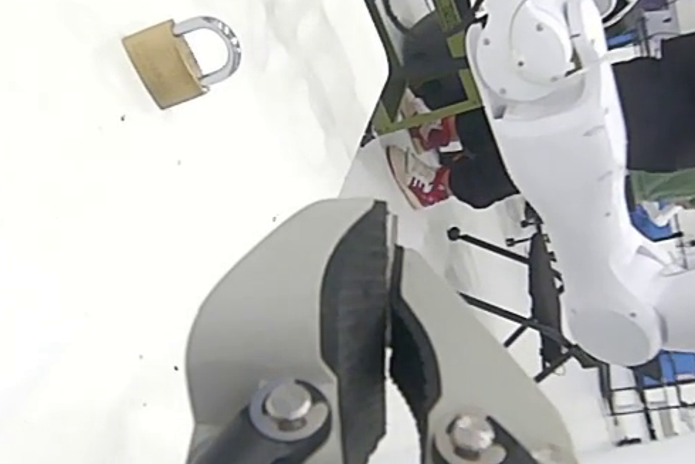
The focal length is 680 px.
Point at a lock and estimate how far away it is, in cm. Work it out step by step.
Location: (159, 50)
Endpoints: (172, 22), (201, 94)
Apparent size = sqrt((201 - 172)^2 + (94 - 22)^2) = 78 px
Physical size ≈ 4.1 cm
Distance = focal length * physical size / apparent size = 680 * 4.1 / 78 = 35.7 cm
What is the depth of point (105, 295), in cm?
33.0
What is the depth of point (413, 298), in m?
0.12
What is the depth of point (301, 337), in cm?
9.9
